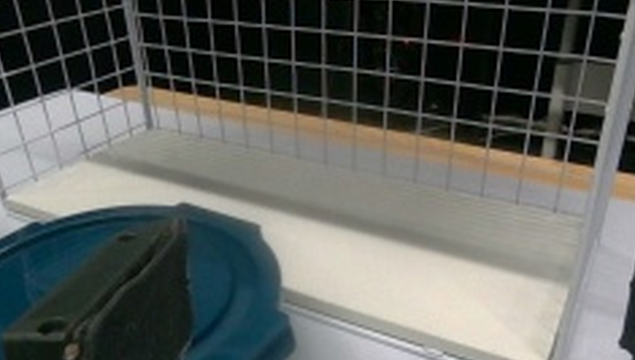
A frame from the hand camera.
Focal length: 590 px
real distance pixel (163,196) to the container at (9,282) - 7 inches.
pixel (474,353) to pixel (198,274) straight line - 5 inches.
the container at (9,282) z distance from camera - 10 inches.
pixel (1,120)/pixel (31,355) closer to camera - Pixel (31,355).
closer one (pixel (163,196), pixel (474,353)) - Pixel (474,353).
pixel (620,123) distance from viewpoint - 9 inches.
